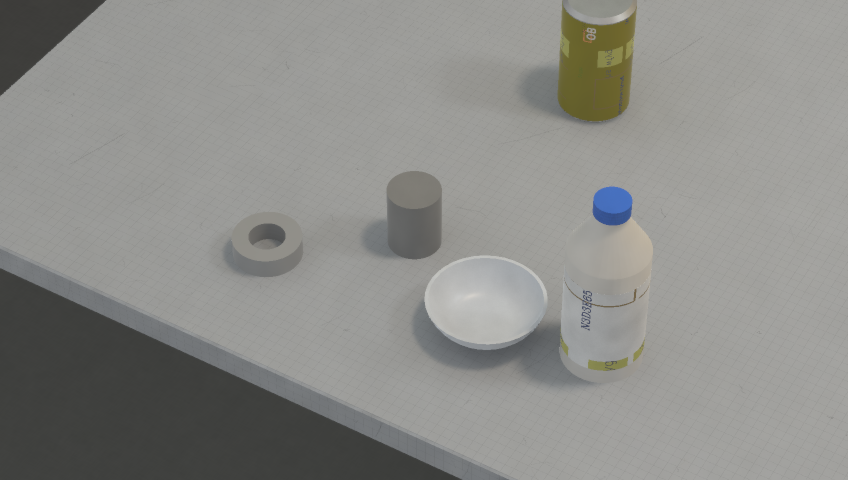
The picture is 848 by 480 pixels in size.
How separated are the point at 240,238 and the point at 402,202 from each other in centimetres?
14.4

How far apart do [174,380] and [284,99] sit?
99.6 cm

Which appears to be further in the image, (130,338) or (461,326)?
(130,338)

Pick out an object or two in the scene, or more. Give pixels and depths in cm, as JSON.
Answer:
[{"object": "cylinder", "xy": [414, 214], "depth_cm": 189.9}]

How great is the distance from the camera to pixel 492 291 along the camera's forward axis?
190.0 cm

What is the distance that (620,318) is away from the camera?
5.850 ft

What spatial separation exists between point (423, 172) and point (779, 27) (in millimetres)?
435

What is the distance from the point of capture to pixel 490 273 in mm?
1900

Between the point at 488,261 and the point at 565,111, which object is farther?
the point at 565,111

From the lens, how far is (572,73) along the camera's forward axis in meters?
2.026

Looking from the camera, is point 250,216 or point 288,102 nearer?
point 250,216

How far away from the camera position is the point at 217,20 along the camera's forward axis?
7.112 ft

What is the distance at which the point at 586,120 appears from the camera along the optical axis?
2.055 meters

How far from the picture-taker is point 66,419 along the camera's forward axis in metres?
2.960

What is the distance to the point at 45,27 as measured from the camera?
3.535 meters

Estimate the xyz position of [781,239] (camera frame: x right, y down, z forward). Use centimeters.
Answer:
(30.9, 0.0, 195.2)

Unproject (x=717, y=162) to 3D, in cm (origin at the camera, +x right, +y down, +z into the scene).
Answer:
(26.2, -6.9, 202.2)

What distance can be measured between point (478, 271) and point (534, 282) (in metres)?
0.051
